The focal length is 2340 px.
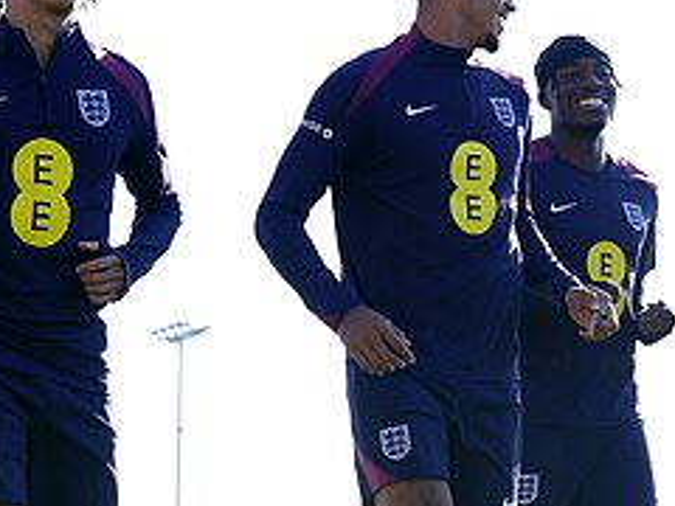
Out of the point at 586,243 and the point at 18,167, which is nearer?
the point at 18,167

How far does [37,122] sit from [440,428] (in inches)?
59.0

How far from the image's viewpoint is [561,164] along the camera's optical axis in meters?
8.76

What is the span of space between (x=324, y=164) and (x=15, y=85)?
3.10 feet

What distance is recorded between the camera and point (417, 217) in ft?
23.3

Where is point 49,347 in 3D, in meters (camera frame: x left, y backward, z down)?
(0.84, -6.88, 0.28)

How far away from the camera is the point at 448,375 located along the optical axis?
6.91 metres

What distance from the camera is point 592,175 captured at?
875 cm

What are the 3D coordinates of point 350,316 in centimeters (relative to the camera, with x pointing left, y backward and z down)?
(-4, -675, 18)

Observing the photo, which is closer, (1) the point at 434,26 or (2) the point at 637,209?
(1) the point at 434,26

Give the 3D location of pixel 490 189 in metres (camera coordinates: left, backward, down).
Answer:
(-0.47, -7.23, -0.20)

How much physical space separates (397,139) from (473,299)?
542 mm

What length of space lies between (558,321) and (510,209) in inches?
46.7

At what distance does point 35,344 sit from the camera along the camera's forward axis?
22.5 ft

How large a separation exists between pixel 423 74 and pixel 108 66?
971 millimetres

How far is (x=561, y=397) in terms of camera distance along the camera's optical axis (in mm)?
8367

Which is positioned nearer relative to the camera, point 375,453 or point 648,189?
point 375,453

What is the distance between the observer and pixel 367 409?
679 cm

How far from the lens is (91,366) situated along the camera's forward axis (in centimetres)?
702

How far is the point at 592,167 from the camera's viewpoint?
346 inches

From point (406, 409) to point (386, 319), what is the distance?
0.29m
